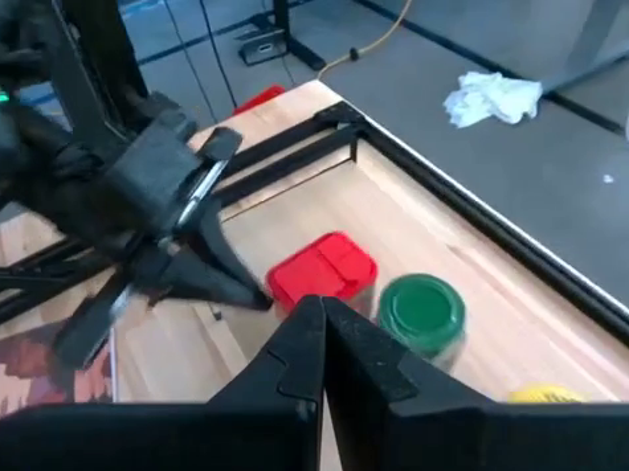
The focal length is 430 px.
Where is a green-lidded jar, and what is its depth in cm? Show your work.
Position in the image: (421, 307)
Edge pixels: (383, 290), (464, 337)
Size in pixels = √((464 − 383)² + (337 − 290)²) = 94 px
Real size ≈ 4.8 cm
Distance from the camera = focal length × real size / size in pixels = 430 × 4.8 / 94 = 22.0 cm
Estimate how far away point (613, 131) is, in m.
1.742
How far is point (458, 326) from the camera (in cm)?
22.1
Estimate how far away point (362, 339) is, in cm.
7.8
